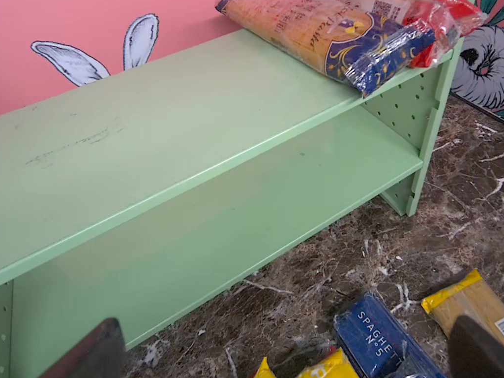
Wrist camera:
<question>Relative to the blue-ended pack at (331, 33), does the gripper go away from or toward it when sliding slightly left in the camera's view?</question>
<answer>Away from.</answer>
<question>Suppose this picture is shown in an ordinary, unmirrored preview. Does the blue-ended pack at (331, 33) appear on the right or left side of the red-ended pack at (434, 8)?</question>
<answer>Left.</answer>
